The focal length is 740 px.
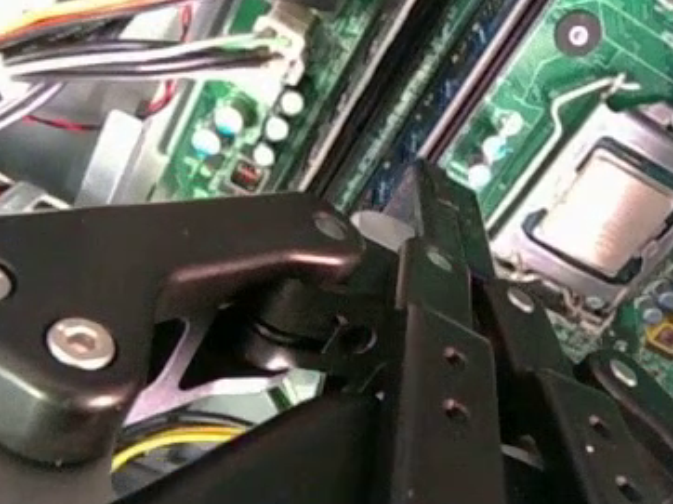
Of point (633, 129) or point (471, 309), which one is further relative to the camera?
point (633, 129)

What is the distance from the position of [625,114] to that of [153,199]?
0.459 ft

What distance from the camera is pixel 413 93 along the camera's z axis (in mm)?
198

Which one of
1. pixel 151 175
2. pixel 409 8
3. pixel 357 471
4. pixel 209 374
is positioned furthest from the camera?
pixel 151 175

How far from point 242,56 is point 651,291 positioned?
0.143 meters

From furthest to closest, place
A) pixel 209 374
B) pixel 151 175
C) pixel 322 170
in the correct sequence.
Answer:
pixel 151 175 > pixel 322 170 > pixel 209 374

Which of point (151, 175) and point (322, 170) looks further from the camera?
point (151, 175)

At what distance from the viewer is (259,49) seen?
17.1 centimetres

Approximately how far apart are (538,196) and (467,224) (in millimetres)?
68

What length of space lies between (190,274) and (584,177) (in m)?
0.141

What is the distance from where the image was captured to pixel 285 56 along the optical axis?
0.586 feet

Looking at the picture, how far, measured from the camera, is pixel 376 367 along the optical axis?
4.02 inches

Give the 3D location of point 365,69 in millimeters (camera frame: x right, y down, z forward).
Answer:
(7, -46, 187)

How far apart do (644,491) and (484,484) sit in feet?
0.079

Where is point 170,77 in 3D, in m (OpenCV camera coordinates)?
(-0.035, -0.037, 0.160)

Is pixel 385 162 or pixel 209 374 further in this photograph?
pixel 385 162

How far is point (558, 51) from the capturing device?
0.628 ft

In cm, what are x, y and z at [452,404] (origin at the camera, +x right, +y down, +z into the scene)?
(1.4, 1.8, 8.6)

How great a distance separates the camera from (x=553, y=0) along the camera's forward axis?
0.184 metres

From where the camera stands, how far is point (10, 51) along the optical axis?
15.2 cm

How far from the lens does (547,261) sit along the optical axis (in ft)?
0.722

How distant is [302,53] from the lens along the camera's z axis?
184 millimetres
